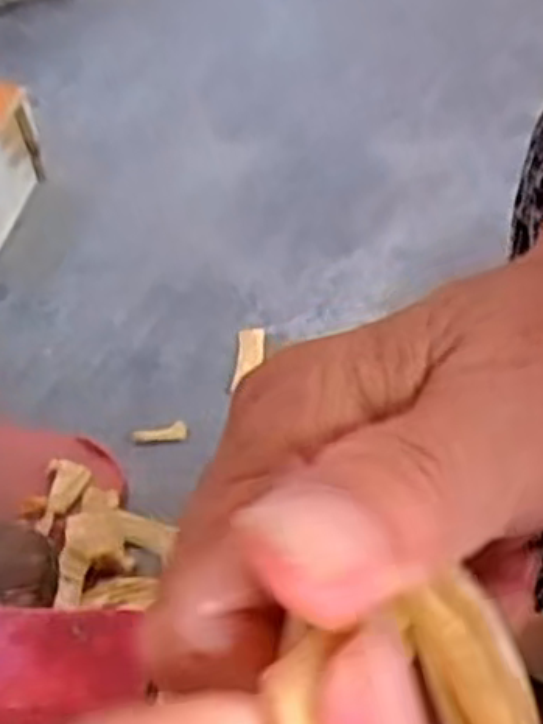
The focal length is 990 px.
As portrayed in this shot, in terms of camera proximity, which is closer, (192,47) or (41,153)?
(41,153)

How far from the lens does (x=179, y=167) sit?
3.809 ft

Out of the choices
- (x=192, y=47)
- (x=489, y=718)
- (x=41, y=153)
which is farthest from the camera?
(x=192, y=47)

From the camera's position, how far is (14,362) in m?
0.969

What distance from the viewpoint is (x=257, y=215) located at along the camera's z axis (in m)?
1.108

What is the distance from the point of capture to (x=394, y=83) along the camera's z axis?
127.2 centimetres

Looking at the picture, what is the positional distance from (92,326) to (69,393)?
0.307 feet

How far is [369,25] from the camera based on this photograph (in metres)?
1.358

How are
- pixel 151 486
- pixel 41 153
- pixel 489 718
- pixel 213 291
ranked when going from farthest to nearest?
pixel 41 153
pixel 213 291
pixel 151 486
pixel 489 718

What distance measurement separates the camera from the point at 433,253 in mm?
1047

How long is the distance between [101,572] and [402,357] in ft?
2.192

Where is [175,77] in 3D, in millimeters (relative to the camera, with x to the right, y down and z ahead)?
(-127, -381, 1378)

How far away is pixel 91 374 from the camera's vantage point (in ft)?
3.125

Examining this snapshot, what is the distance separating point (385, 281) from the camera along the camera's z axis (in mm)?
1007

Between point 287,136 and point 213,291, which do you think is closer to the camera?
point 213,291

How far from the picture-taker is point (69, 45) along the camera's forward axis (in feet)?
4.519

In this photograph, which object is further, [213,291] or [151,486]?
[213,291]

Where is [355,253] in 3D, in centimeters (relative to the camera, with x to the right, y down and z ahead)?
(8.9, -11.3, 104.7)

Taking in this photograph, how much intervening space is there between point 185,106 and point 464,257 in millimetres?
460

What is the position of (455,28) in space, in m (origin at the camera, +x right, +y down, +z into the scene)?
(0.250, -0.449, 1.365)

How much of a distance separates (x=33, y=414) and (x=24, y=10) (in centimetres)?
78.4

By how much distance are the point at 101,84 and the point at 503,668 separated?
127.1 cm

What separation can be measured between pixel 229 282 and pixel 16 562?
796mm
